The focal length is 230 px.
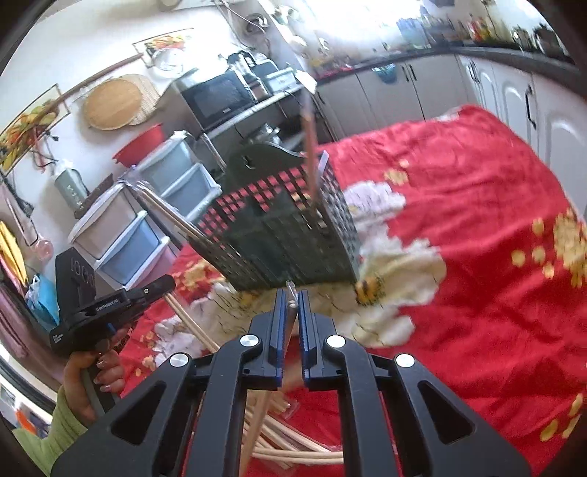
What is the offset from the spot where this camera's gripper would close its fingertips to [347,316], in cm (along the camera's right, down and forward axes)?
(5.3, 3.6, 7.5)

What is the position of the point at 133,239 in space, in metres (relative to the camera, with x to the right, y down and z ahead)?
(-0.656, -0.010, 0.769)

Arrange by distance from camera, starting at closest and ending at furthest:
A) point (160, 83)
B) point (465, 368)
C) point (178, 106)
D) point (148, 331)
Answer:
point (465, 368) < point (148, 331) < point (178, 106) < point (160, 83)

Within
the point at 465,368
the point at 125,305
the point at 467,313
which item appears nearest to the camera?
the point at 465,368

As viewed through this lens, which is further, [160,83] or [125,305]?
[160,83]

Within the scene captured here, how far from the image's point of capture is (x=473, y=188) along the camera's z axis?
8.40 inches

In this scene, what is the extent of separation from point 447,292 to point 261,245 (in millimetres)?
185

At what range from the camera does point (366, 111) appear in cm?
154.6

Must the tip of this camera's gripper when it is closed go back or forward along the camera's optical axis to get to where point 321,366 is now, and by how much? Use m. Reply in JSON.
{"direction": "back", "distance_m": 0.059}

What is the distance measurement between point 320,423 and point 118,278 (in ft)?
3.157

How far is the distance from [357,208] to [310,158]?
185 mm

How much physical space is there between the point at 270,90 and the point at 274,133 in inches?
15.65

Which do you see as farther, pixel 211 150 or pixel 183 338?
pixel 211 150

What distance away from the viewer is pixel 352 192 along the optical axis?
1.128 ft

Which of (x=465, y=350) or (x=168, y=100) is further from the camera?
(x=168, y=100)

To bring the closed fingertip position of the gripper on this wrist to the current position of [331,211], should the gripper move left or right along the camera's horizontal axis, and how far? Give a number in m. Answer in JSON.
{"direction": "right", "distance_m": 0.033}

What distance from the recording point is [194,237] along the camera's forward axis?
0.826 feet

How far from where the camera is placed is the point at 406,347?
0.503 ft

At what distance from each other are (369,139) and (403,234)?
12.48 inches

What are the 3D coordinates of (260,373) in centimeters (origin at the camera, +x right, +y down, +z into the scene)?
(-1.1, 4.5, 6.7)

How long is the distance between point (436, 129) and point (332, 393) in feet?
1.605

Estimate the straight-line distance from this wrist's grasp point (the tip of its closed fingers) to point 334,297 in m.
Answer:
0.106

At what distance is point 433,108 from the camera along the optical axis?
1.231 meters

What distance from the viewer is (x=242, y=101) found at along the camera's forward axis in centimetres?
107.8

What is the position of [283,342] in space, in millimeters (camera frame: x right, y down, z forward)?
(-3, 39, 82)

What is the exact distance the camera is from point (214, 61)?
1271 millimetres

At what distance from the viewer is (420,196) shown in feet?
0.849
